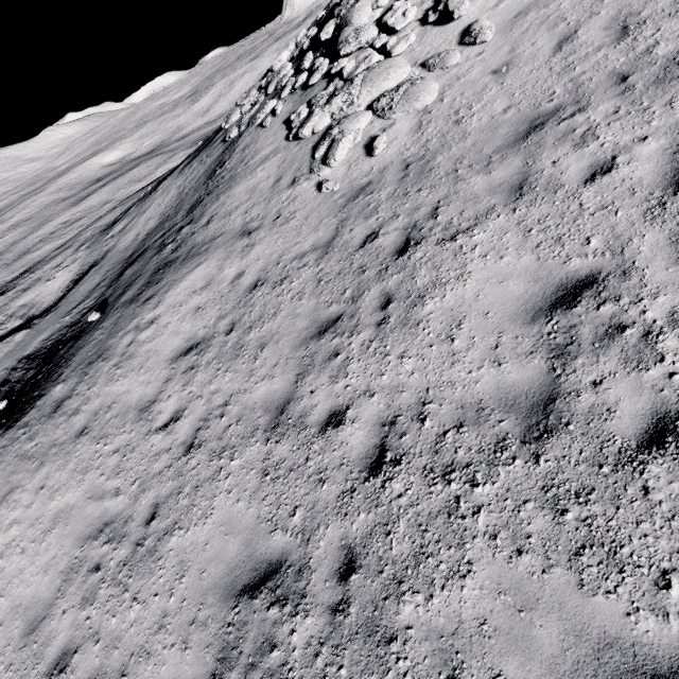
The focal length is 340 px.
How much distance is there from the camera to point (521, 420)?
4.26 meters

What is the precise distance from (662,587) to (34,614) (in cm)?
952

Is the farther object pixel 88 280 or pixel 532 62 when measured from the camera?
pixel 88 280

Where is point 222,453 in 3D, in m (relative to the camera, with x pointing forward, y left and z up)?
(6.33, 2.19, -2.13)

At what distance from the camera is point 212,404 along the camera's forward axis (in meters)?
7.23

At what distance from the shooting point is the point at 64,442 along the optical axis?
881 centimetres

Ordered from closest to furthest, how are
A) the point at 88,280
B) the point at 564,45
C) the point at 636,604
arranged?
the point at 636,604 < the point at 564,45 < the point at 88,280

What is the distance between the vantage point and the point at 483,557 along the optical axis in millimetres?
3717

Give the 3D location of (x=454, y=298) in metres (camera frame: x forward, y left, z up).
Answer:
(5.62, -1.91, 0.68)

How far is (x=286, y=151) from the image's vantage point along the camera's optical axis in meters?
12.3

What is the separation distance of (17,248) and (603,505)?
104981 millimetres

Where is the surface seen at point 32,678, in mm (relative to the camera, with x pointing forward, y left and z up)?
(5566, 5036, -5558)

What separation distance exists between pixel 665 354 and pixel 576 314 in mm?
1014

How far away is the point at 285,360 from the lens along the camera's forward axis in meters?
6.87

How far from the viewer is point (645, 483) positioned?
3.42 meters

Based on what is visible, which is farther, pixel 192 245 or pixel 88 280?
pixel 88 280

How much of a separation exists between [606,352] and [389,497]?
3.28m

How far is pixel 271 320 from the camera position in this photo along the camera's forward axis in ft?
25.5

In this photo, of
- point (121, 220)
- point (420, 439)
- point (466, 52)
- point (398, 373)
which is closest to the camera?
point (420, 439)

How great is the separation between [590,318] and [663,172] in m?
2.64

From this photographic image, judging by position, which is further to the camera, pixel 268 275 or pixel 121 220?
pixel 121 220

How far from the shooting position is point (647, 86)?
583cm

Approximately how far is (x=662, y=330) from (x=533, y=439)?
200cm
